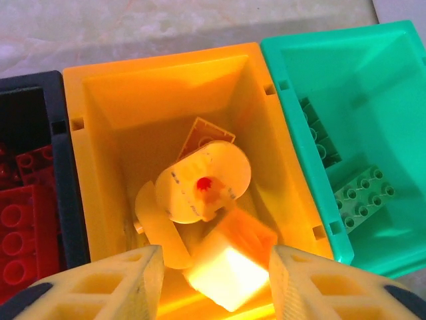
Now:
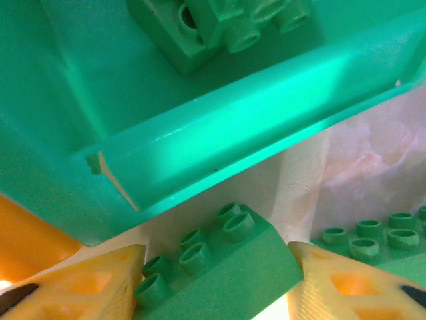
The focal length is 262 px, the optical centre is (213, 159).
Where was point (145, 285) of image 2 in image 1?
on the gripper
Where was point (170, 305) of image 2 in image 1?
out of view
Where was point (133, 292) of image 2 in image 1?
on the gripper
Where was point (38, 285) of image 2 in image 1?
on the gripper
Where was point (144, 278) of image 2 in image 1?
on the gripper
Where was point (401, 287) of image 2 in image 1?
on the gripper
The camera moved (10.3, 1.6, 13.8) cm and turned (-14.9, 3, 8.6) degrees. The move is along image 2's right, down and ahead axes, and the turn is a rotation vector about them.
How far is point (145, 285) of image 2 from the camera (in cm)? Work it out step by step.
Match in image 1: it moves with the camera, so can't triangulate
Depth by eye ≈ 7.5 cm
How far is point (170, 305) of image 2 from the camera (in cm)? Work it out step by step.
Match in image 1: out of view, so can't triangulate
Depth by eye ≈ 6.9 cm
